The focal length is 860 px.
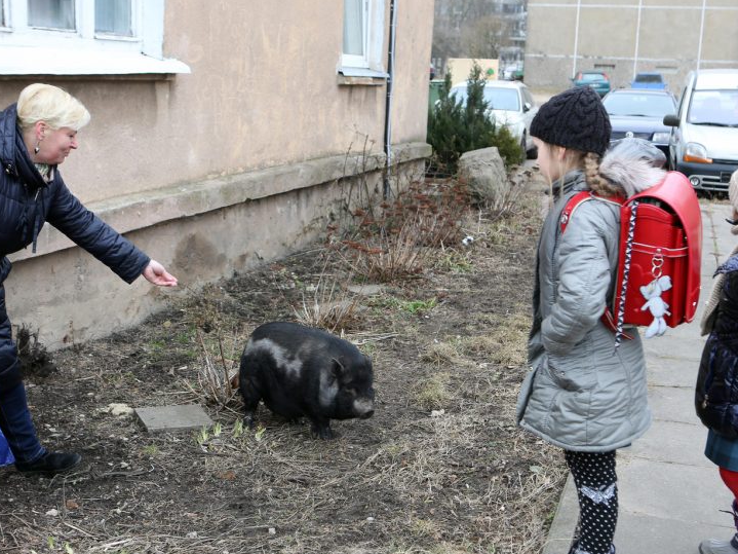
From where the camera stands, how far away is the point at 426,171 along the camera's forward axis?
41.7 ft

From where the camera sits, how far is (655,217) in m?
2.74

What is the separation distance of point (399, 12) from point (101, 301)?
608cm

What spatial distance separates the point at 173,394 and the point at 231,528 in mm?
1609

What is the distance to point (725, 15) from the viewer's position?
178ft

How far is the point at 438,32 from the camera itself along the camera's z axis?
74.2m

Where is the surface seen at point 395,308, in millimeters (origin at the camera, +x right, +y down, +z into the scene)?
(218, 261, 7083)

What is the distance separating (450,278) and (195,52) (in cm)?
322

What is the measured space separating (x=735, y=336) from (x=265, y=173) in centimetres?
512

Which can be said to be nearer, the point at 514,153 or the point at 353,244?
the point at 353,244

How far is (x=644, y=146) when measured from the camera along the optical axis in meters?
2.93

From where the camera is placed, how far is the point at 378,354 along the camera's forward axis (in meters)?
6.01

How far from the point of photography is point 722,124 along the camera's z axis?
47.4 ft

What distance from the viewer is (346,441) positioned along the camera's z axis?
15.2 ft

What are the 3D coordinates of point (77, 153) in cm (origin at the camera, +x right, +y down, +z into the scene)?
(-182, -77, 536)

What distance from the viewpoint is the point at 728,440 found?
313 cm

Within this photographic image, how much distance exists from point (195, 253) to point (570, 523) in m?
4.01

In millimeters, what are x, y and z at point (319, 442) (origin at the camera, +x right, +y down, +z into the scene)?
(-263, 882, 4597)

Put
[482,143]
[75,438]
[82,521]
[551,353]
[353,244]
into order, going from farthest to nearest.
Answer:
[482,143]
[353,244]
[75,438]
[82,521]
[551,353]

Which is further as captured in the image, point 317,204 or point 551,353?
point 317,204

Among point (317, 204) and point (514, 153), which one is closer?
point (317, 204)

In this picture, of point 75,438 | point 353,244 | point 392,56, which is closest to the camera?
point 75,438

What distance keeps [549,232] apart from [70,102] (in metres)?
1.94
